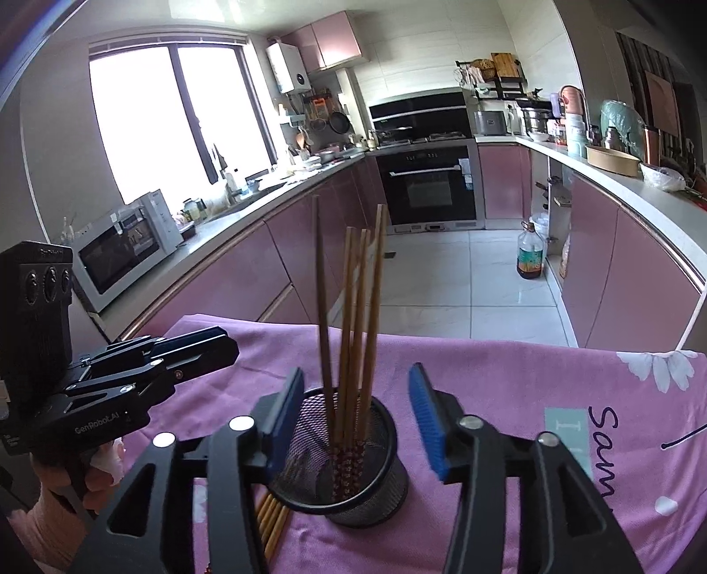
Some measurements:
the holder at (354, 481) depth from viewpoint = 5.8 inches
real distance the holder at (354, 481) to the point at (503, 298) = 58.3 inches
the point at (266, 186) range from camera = 62.1 inches
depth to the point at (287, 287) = 45.8 inches
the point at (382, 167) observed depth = 79.0 inches
